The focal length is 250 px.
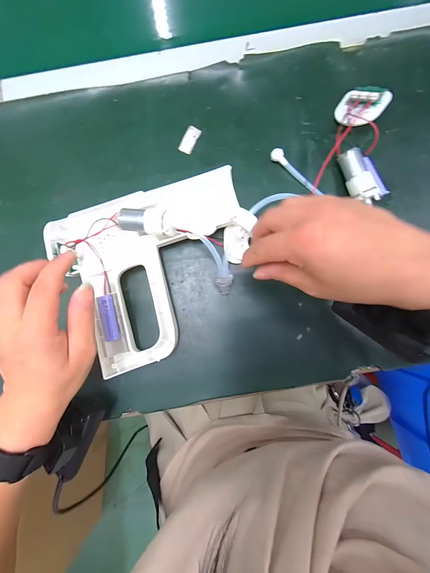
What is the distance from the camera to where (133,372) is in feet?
0.965

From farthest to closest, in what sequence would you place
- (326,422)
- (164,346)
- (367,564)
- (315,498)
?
(326,422) > (164,346) > (315,498) > (367,564)

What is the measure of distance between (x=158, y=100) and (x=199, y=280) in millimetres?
236

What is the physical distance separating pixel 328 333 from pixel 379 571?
0.187 metres

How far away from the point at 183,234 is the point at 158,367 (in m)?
0.159

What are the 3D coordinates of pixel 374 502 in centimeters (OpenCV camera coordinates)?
(9.8, 13.4, 15.5)

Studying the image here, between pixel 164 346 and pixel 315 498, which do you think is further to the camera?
pixel 164 346

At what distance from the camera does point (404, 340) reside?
17.7 cm

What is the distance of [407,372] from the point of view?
1.483 ft

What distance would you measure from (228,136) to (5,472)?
0.391 meters

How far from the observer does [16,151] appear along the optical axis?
31.1 cm

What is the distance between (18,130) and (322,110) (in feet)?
1.243

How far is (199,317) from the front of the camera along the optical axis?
0.984 feet

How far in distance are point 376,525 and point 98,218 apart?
34.1 centimetres

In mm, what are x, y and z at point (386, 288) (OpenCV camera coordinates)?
(103, 1, 150)

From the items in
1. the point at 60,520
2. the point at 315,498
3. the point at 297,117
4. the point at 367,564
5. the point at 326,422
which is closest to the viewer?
the point at 367,564

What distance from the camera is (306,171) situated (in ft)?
1.005

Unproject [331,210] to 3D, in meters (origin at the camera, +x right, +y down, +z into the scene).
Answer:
(0.074, -0.048, 0.159)

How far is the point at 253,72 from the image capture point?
1.024 feet

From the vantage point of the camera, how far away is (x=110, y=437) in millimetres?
962

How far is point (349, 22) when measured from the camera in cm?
32.4

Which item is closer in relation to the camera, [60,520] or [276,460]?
[276,460]
